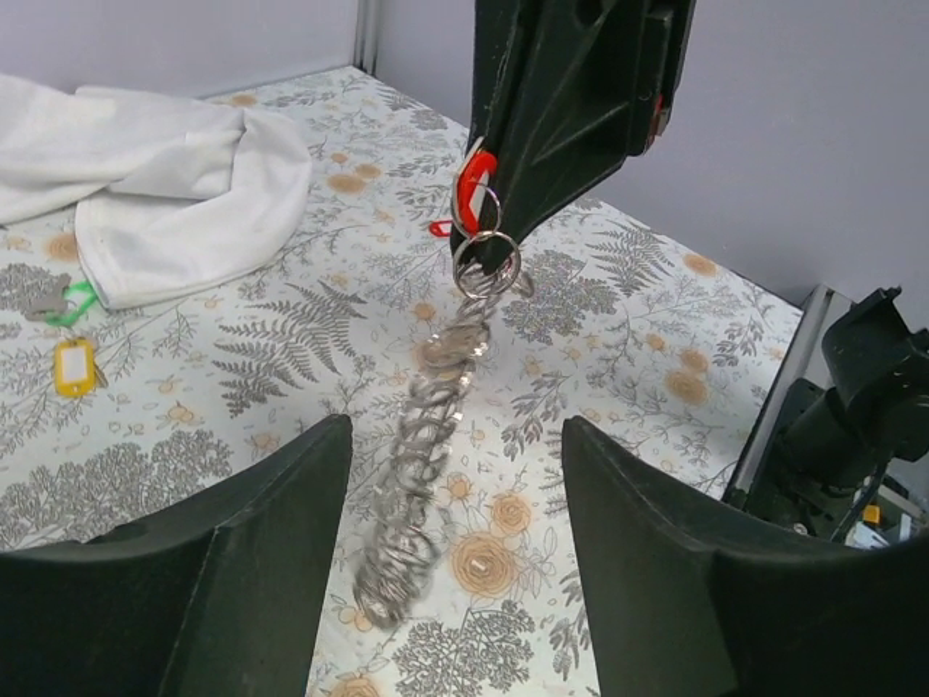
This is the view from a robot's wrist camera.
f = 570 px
the yellow tag located at <76, 376> left/right of gripper:
left
TCP to the yellow tag located at <76, 376> along tool axis (centimeters):
15
